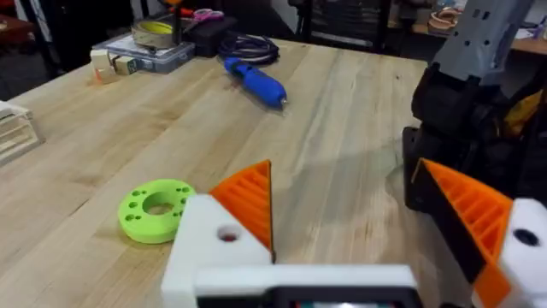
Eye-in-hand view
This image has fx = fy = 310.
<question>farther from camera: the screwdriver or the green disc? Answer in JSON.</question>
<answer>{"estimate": "screwdriver"}</answer>
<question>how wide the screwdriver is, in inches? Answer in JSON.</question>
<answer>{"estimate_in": 1.8}</answer>
